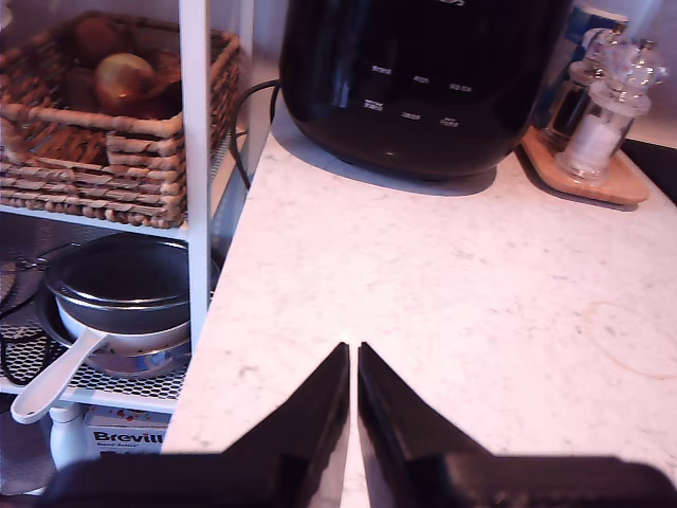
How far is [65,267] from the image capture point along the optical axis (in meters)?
0.632

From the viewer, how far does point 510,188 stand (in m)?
0.486

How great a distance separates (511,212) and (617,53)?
0.604 ft

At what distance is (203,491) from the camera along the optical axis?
2.07 inches

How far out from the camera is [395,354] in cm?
28.3

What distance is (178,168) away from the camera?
1.412ft

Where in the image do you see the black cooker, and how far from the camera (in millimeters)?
[423, 74], 364 millimeters

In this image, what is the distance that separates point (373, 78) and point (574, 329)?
0.234m

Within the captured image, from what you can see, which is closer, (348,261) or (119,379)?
(348,261)

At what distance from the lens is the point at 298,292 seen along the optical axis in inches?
12.15

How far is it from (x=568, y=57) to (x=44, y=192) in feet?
1.886

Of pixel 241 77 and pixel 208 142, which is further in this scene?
pixel 241 77

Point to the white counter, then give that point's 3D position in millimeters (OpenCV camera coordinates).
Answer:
[444, 287], at (71, 23, 340)

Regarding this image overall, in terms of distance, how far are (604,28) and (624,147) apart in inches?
7.00

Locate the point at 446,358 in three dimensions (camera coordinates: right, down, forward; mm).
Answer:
(61, 62, 287)

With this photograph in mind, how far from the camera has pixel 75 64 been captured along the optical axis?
0.548 m

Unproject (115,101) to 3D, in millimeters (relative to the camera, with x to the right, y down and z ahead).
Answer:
(-245, -164, 518)

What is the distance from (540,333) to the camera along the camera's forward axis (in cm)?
32.2

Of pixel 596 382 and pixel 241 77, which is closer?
pixel 596 382
